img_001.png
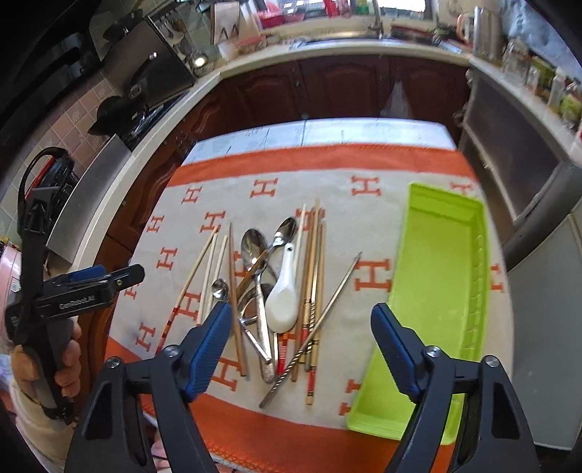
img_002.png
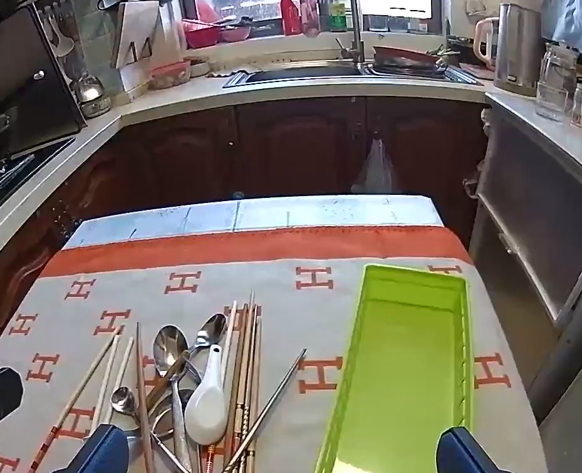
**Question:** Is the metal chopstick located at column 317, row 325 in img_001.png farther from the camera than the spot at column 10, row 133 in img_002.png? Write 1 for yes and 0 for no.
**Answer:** 0

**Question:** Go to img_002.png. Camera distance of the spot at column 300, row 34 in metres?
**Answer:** 1.406 metres

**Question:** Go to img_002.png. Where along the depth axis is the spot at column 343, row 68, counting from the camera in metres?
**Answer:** 1.268 metres

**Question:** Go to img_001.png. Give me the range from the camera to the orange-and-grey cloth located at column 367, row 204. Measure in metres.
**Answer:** 0.314 metres

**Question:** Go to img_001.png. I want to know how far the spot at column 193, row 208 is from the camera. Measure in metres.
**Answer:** 0.403 metres

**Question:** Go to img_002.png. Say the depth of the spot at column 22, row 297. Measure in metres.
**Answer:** 0.618 metres

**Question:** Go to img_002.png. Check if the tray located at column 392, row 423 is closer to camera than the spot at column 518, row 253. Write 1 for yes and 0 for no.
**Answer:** 1

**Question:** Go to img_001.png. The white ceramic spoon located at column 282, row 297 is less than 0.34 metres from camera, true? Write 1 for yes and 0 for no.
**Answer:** 1

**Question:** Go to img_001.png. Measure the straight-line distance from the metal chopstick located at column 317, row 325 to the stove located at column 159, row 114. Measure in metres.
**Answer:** 0.873 metres

